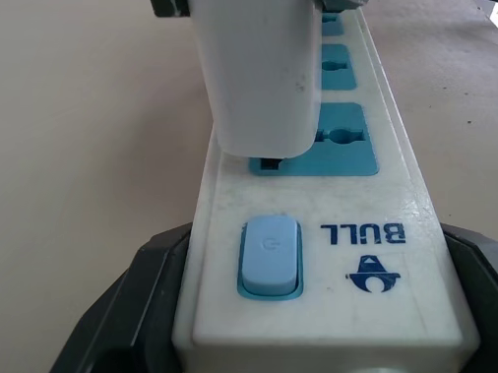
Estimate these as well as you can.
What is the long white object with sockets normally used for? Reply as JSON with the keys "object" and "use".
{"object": "power strip", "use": "supplying electricity to several plugged-in devices"}
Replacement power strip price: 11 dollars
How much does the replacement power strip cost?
The replacement power strip costs 11 dollars.
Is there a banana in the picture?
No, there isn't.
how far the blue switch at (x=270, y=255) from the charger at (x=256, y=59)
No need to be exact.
38 millimeters
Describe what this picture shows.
A close view of a white power strip with blue sockets and a blue button, with a white plug-in charger at its nearest socket and dark gripper parts on either side.
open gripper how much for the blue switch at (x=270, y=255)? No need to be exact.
13 millimeters
